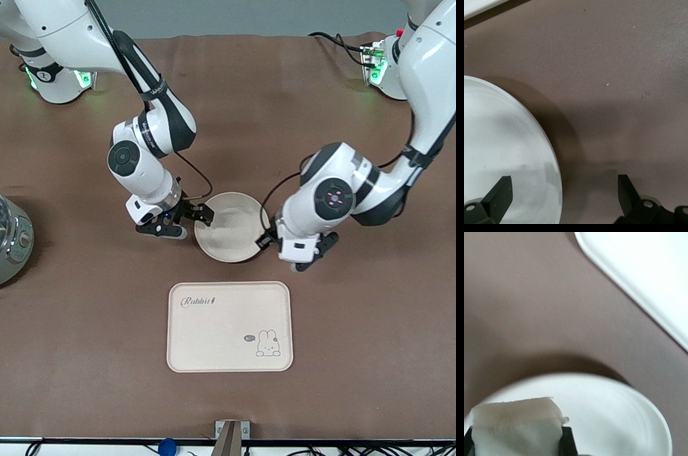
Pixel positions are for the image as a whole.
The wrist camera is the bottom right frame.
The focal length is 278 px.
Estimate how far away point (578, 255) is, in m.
0.196
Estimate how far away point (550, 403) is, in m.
0.154
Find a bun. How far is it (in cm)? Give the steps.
Location: (518, 448)
Endpoints: (476, 454), (559, 445)
Apparent size = sqrt((559 - 476)^2 + (454 - 445)^2) = 83 px
Real size ≈ 4.2 cm
Depth = focal length * real size / apparent size = 278 * 4.2 / 83 = 14.1 cm
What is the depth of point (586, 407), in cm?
24.6
